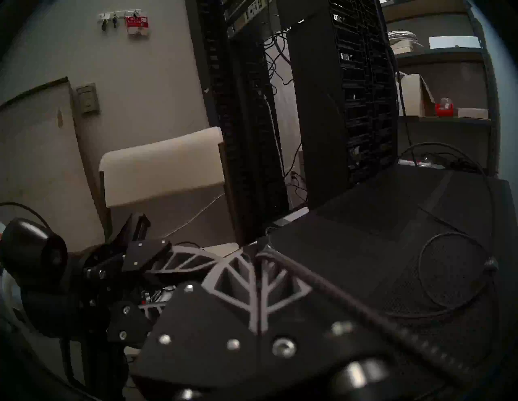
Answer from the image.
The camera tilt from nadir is 69 degrees.
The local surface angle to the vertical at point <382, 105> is 2 degrees.
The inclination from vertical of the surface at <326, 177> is 1 degree.
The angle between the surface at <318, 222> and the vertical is 90 degrees.
